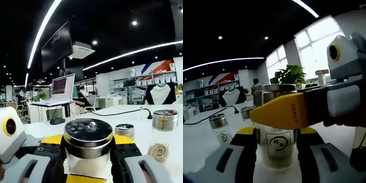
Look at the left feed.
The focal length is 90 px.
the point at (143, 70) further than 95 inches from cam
yes
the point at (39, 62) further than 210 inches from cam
no
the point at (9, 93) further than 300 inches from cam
no
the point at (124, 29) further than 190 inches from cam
no
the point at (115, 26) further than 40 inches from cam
yes
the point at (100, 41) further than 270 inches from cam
no
